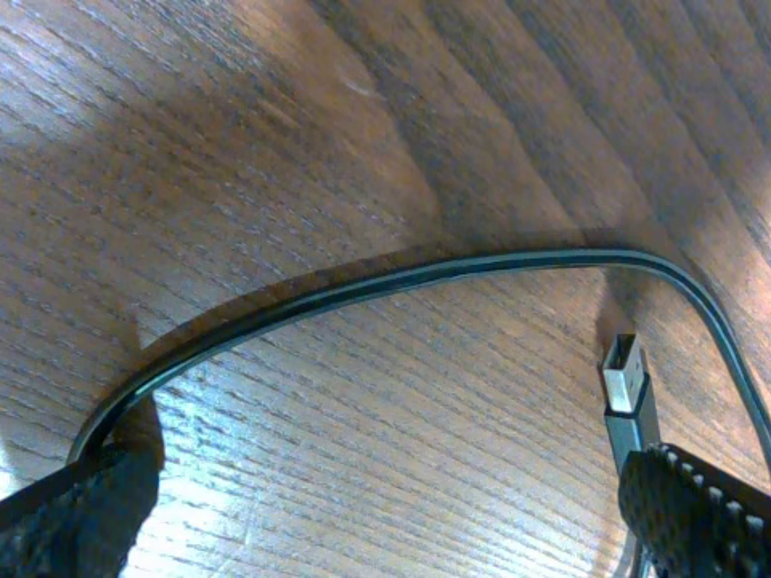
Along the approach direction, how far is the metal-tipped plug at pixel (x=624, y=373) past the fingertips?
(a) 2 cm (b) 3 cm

(a) 2 cm

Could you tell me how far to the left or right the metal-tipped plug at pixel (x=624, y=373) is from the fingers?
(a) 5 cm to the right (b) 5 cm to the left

(a) 5 cm to the right

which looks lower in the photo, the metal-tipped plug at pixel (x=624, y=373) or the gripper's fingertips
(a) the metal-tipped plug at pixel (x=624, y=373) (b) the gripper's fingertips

(b) the gripper's fingertips

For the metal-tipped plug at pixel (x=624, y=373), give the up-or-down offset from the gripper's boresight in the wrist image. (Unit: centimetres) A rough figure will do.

1 cm up

